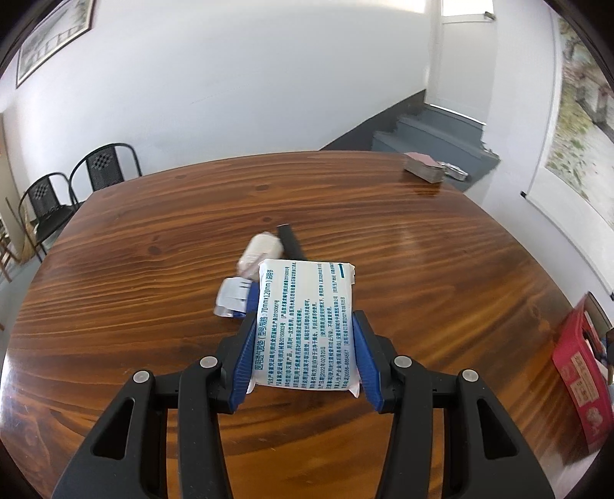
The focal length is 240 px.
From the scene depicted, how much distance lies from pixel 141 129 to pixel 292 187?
1.61 m

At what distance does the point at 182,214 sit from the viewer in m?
0.35

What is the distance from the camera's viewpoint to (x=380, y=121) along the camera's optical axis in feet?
5.32

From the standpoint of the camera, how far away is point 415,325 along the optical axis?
212mm

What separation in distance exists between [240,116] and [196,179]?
125.5 centimetres

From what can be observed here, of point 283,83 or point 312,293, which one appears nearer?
point 312,293

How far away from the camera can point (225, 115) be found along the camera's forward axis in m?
1.36

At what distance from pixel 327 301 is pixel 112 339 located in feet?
0.76

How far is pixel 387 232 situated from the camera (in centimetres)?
32.8

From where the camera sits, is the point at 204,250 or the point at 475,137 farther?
the point at 475,137

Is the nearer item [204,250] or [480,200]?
[204,250]

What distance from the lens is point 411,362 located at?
0.237 feet

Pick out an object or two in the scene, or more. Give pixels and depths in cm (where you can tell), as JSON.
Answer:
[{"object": "wooden table", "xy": [422, 268], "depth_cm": 27.3}, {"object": "red box", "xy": [583, 368]}, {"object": "blue-and-white pouch", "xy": [235, 297], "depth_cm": 19.6}, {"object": "black bar", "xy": [290, 241], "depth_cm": 27.6}, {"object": "white bandage roll", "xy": [261, 253]}]

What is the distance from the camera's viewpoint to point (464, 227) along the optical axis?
358mm

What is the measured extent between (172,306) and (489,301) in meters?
0.38

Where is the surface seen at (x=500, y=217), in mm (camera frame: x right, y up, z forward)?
(1181, 235, 1027)

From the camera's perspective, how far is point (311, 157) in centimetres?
56.2

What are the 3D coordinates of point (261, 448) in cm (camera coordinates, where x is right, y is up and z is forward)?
(-3.0, -13.9, 12.7)
